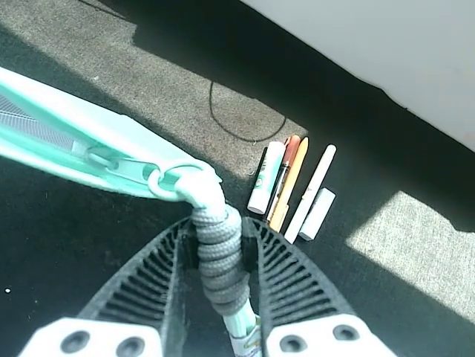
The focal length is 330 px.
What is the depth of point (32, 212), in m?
0.321
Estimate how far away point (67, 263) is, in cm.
31.5
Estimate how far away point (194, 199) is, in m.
0.125
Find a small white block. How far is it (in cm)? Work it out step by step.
Location: (318, 213)
Opposite edges: (304, 239), (329, 190)
Apparent size = √((329 − 304)² + (239 − 190)²) = 55 px
Actual size ≈ 6.7 cm
Distance = focal length × actual size / apparent size = 330 × 6.7 / 55 = 40.2 cm
